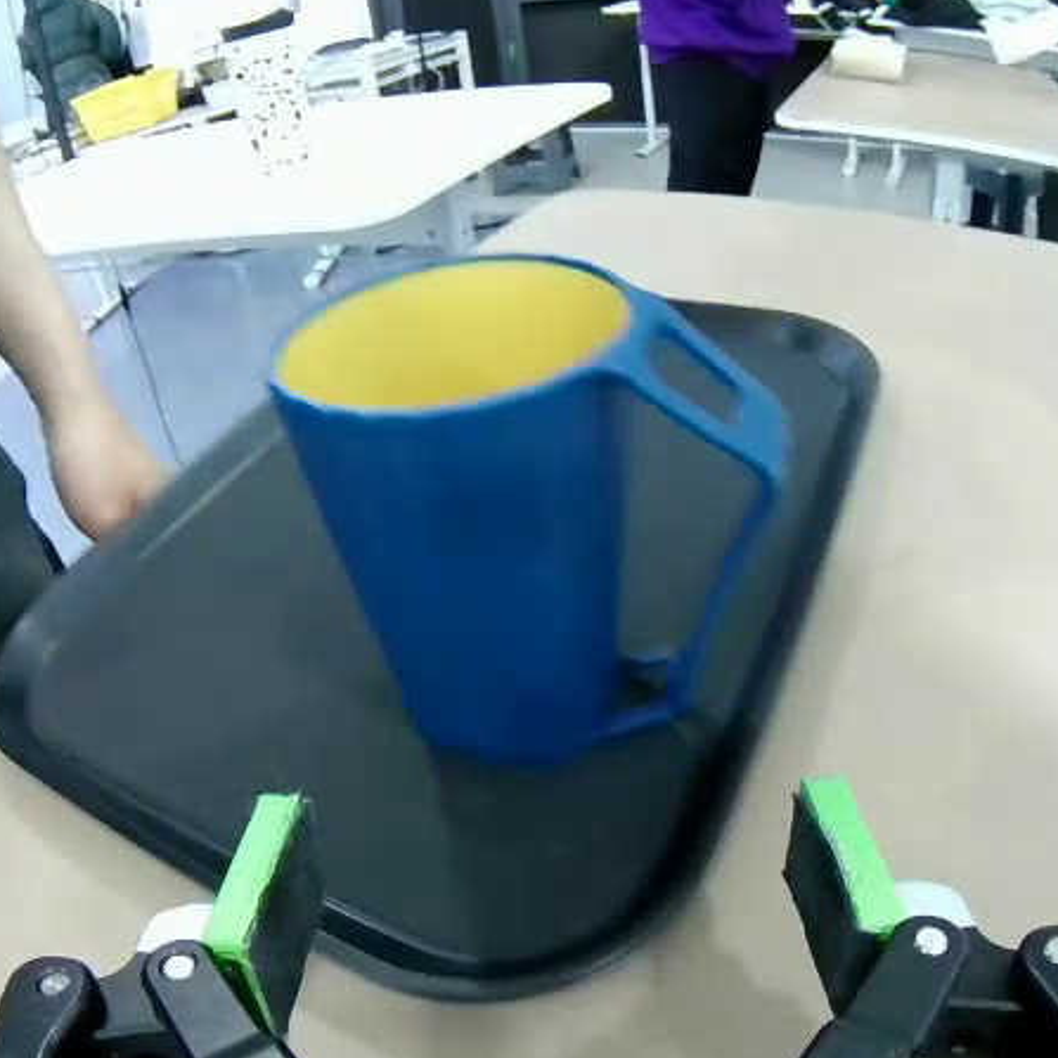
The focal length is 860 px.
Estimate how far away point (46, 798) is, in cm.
23.5
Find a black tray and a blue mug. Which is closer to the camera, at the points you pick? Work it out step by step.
Black tray: at (200, 668), depth ≈ 26.7 cm
Blue mug: at (462, 526), depth ≈ 16.8 cm
Depths: 16.8 < 26.7
Answer: blue mug
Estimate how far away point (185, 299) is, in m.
3.022
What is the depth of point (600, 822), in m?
0.212
